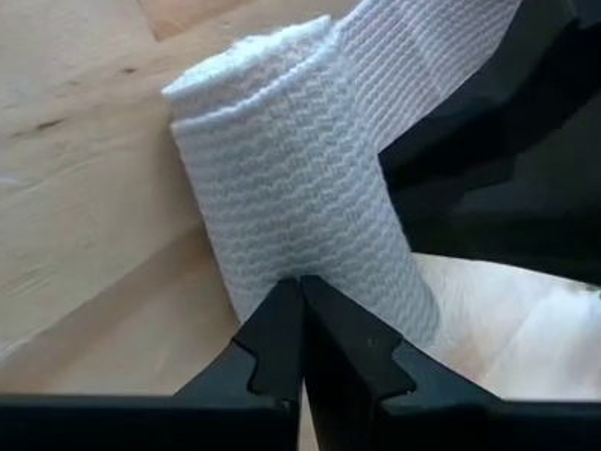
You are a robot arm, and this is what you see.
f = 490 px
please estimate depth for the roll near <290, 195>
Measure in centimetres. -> From where the picture was taken, the roll near <290, 195> is about 10.4 cm away.
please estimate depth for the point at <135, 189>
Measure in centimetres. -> From where the picture was taken, the point at <135, 189> is about 11.1 cm away.
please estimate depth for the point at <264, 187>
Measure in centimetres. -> From where the picture was taken, the point at <264, 187> is about 10.4 cm away.
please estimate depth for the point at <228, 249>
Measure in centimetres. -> From where the picture was taken, the point at <228, 249> is about 11.4 cm away.
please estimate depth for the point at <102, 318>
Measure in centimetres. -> From where the picture was taken, the point at <102, 318> is about 10.8 cm away.
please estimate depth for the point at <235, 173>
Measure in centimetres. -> From where the picture was taken, the point at <235, 173> is about 10.4 cm away.
